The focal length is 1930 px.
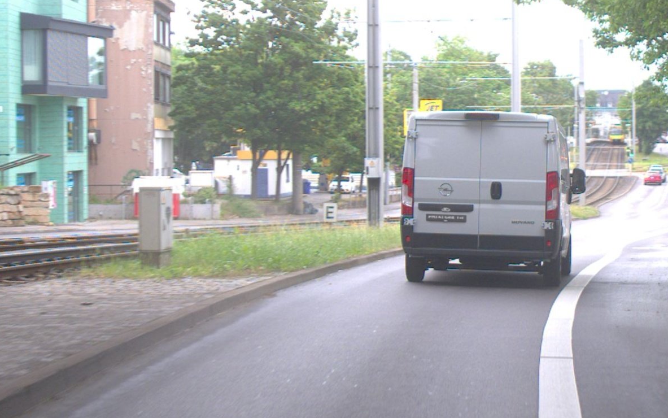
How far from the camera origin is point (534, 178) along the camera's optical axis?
78.3 feet

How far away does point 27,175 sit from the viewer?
79.1 meters

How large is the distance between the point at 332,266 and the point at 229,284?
5353mm

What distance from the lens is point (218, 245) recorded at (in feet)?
87.8

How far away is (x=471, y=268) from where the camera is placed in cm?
2486

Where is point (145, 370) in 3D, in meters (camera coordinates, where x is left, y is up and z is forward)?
(1.31, -1.12, 13.43)

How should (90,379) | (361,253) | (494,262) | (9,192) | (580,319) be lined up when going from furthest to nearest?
1. (9,192)
2. (361,253)
3. (494,262)
4. (580,319)
5. (90,379)

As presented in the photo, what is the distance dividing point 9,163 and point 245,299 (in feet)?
200

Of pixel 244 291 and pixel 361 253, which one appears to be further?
pixel 361 253

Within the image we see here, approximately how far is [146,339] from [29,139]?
6596cm

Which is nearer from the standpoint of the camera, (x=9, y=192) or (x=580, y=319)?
(x=580, y=319)

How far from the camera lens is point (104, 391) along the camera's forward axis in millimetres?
12232

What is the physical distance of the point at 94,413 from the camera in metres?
11.2

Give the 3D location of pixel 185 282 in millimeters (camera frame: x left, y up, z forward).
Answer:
(1685, -832, 21917)

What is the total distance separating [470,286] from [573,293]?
170 cm

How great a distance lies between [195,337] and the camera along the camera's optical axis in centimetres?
1596

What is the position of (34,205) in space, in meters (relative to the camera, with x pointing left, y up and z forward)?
(10.48, 0.11, 67.68)

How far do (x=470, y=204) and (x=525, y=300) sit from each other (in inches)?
99.0

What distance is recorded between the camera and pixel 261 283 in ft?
70.8

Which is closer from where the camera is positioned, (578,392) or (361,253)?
(578,392)

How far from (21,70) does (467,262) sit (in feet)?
185

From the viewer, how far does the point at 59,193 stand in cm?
7099

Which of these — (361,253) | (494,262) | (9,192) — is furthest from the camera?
(9,192)
